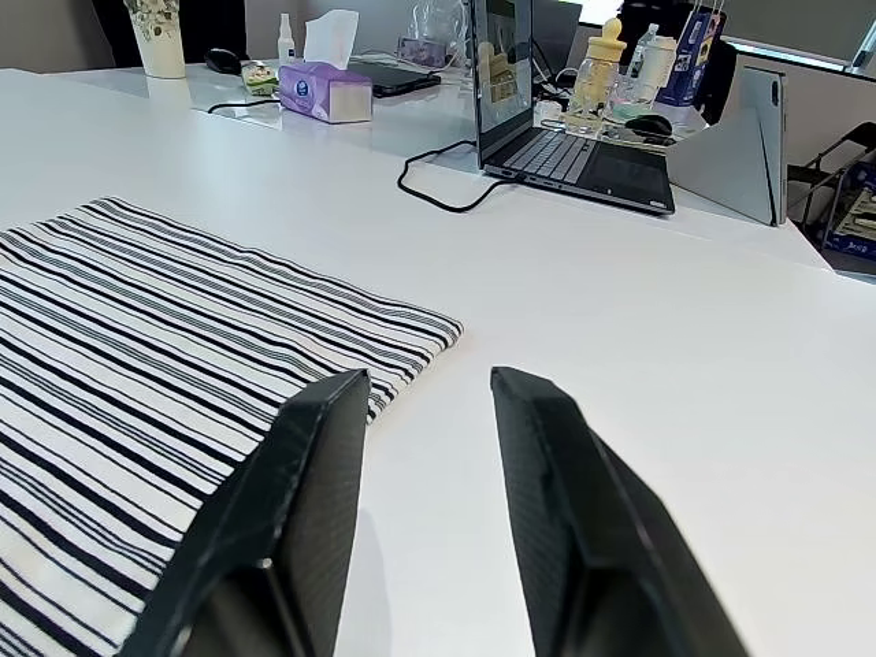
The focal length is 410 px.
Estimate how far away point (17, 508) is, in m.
0.15
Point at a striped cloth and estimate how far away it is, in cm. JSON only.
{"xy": [159, 338], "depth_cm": 23.3}
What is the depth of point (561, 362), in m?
0.27
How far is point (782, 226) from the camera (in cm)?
54.0
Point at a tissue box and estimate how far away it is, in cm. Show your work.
Position in the image: (320, 92)
Edges: (279, 93), (371, 93)
Size in the image = 371 - 279 = 92 px
Physical size ~ 14.7 cm
Depth = focal length * physical size / size in the image = 410 * 14.7 / 92 = 65.5 cm
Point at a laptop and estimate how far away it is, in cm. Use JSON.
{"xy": [542, 158], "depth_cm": 59.2}
